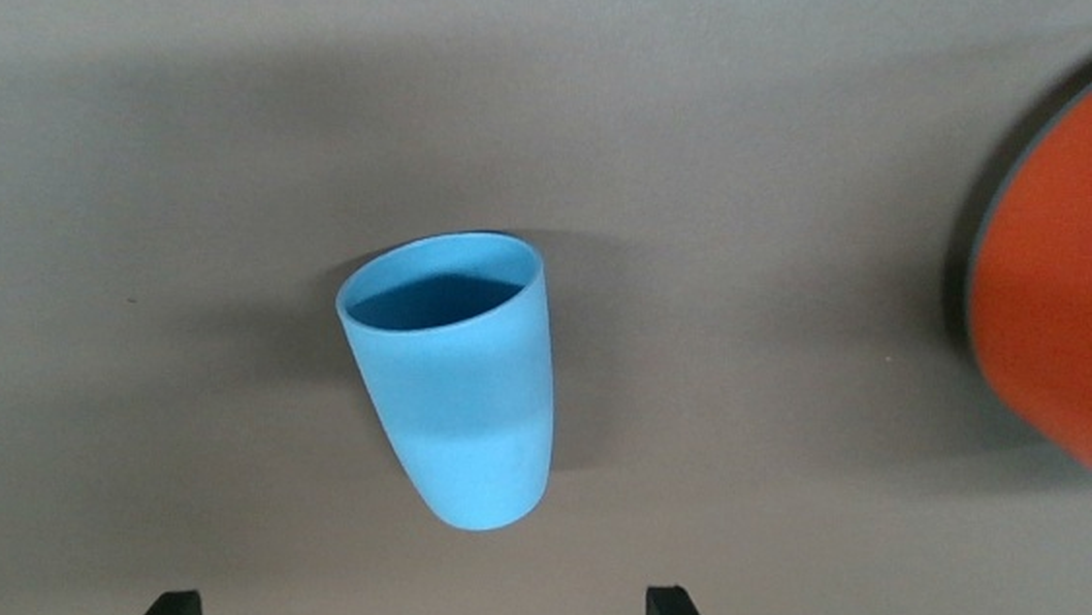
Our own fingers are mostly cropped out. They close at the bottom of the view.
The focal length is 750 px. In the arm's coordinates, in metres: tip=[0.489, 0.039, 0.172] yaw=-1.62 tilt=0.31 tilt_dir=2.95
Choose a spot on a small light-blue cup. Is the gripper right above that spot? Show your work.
Small light-blue cup: at (435, 354)
Going straight down, the gripper lands at: (456, 371)
Error right in the image ≈ -0.007 m
Error up in the image ≈ 0.008 m
Image right, in the arm's axes = (cos(yaw), sin(yaw)) = (cos(-1.62), sin(-1.62)) = (-0.049, -0.999)
Image up, in the arm's axes = (-sin(yaw), cos(yaw)) = (0.999, -0.049)
Move = error right × image right + error up × image up = -0.007 × (-0.049, -0.999) + 0.008 × (0.999, -0.049) = (0.008, 0.007) m
Goal = tip + move = (0.489, 0.039) + (0.008, 0.007) = (0.497, 0.046) m
Distance to move = √(0.008² + 0.007²) = 0.011 m
Lined up (within 0.02 m)? 0.011 < 0.02, so yes
